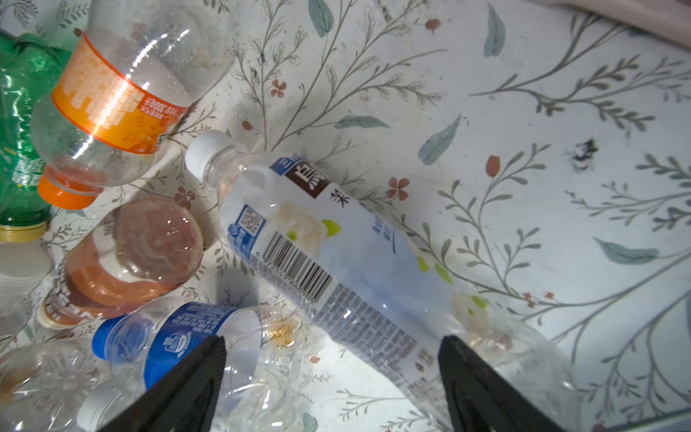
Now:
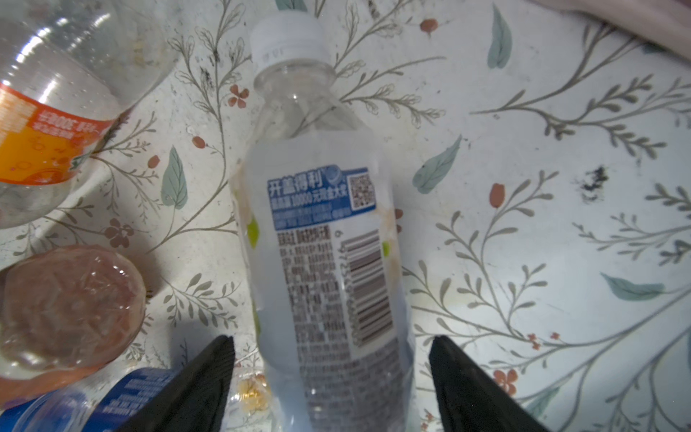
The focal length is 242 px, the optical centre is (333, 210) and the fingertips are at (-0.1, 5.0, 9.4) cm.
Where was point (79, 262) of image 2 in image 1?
[161, 210]
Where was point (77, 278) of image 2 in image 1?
[159, 222]
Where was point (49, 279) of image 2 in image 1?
[143, 218]
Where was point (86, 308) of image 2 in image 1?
[163, 245]
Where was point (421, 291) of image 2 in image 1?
[424, 250]
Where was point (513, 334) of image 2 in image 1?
[509, 292]
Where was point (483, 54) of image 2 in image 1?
[480, 45]
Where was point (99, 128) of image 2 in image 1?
[178, 112]
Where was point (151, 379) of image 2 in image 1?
[205, 306]
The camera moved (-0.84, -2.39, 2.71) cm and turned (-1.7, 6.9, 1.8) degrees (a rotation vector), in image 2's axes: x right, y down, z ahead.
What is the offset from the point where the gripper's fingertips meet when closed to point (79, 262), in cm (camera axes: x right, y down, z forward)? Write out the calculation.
Same point in image 1: (161, 210)
Lens distortion: small
With the camera's turn undone = (161, 210) rotated by (1.7, -6.9, -1.8) degrees = (113, 209)
Shift in y = 209 - 262 = -53 px
Pixels from centre = 209 - 210 = -1 px
Depth = (focal length × move down - pixels from centre × move ahead) / shift = (242 × (-2.39) - (-1) × 2.71) / (-53) = (-578.38 - (-2.71)) / (-53) = -575.67 / (-53) = 10.9 cm
Right of the camera = (x - centre x) × depth / focal length = (79 - 333) × 10.9 / 242 = -11.4 cm
Down from the camera = (y - centre y) × depth / focal length = (262 - 210) × 10.9 / 242 = 2.3 cm
From the fingertips = (right, down, depth) - fingertips = (-11.4, 2.3, 10.9) - (-0.1, 5.0, 9.4) = (-11.3, -2.7, 1.5) cm
If I closed now, would that point be between the fingertips? no
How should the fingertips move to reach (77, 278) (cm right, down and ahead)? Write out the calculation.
Same point in image 1: (159, 222)
Lens distortion: small
With the camera's turn undone = (159, 222) rotated by (1.7, -6.9, -1.8) degrees = (111, 222)
Shift in y = 222 - 278 = -56 px
Pixels from centre = 222 - 210 = 12 px
Depth = (focal length × move down - pixels from centre × move ahead) / shift = (242 × (-2.39) - 12 × 2.71) / (-56) = (-578.38 - 32.52) / (-56) = -610.9 / (-56) = 10.9 cm
Right of the camera ≈ -11.6 cm
Down from the camera ≈ 2.9 cm
From the fingertips = (right, down, depth) - fingertips = (-11.6, 2.9, 10.9) - (-0.1, 5.0, 9.4) = (-11.5, -2.1, 1.5) cm
If I closed now, would that point be between the fingertips? no
